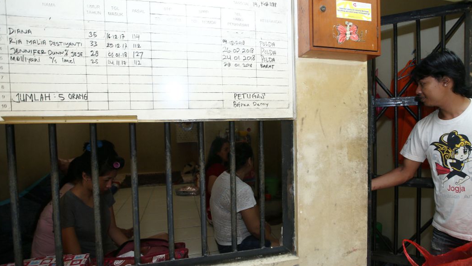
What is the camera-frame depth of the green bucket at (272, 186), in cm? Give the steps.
Opposite edges: (272, 175), (272, 197)
Physical size across the line of sight ≈ 37.4 cm
Size in pixels = 197 - 175 = 22 px
Focal length ≈ 250 px
Distance from the camera = focal length * physical size / size in pixels = 250 * 37.4 / 22 = 425.0 cm
